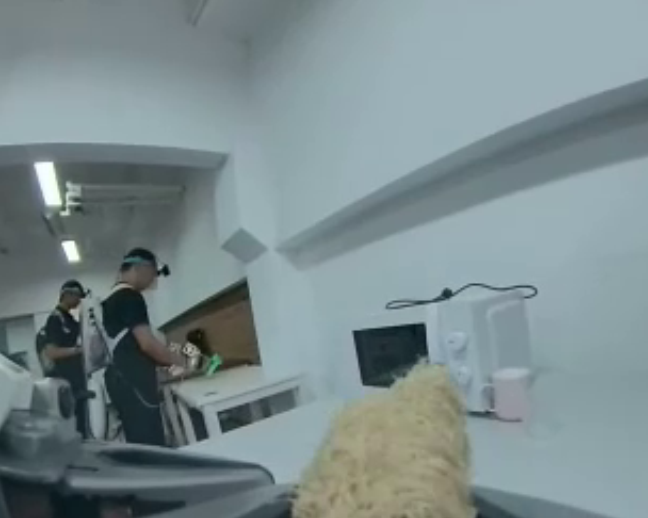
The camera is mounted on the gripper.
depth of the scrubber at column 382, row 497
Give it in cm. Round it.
I'd say 7 cm.
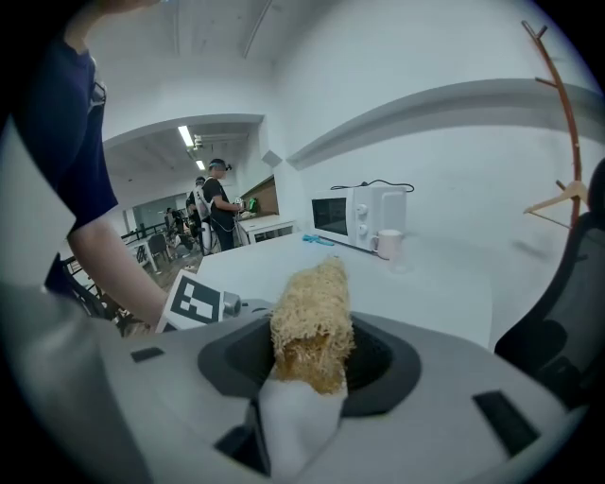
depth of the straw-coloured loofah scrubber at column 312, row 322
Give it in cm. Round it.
I'd say 8 cm.
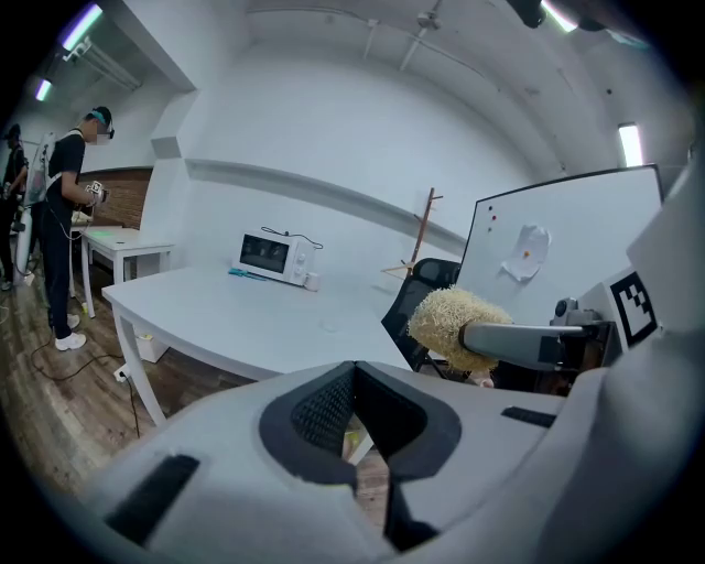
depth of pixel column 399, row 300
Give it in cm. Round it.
I'd say 110 cm.
